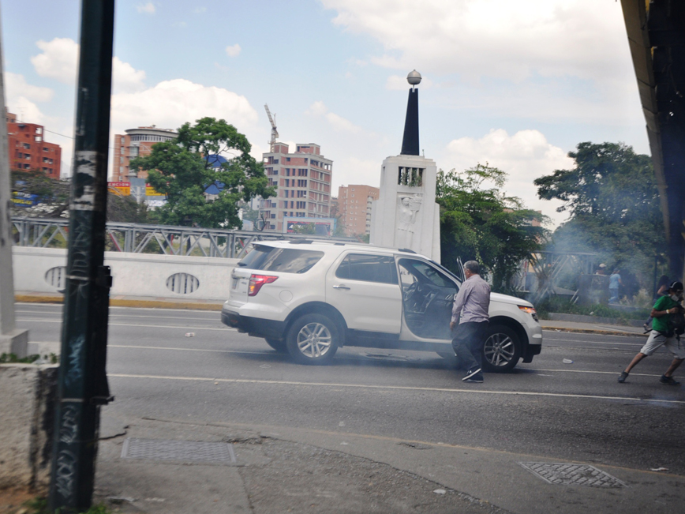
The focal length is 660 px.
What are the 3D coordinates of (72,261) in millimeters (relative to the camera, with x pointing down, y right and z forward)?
(27, -1526, 3719)

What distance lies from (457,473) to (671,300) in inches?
261

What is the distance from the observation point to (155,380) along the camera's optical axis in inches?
323

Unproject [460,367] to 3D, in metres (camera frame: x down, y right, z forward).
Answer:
(1.85, 1.97, 11.00)

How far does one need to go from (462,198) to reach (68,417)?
25.4 meters

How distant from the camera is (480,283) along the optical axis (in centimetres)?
963

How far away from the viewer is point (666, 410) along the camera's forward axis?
8.73 m

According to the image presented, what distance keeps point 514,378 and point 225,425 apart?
5547 millimetres

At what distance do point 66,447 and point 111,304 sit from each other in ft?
52.0

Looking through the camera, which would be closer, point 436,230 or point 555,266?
point 436,230

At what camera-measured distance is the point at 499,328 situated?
1053 centimetres

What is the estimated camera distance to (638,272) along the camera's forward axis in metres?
36.5

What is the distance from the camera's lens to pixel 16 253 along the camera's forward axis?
21.4 m

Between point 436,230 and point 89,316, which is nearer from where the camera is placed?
point 89,316

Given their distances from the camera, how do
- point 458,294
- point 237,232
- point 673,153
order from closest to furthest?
point 458,294 < point 673,153 < point 237,232

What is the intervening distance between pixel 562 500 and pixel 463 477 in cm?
76

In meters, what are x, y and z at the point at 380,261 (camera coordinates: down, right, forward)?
(0.07, 0.61, 10.40)

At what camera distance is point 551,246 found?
2966 cm

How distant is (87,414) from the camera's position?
12.2ft

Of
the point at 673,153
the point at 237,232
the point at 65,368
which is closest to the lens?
the point at 65,368

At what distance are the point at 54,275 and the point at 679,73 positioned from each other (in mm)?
18620

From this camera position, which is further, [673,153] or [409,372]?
[673,153]

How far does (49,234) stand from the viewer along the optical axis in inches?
1036
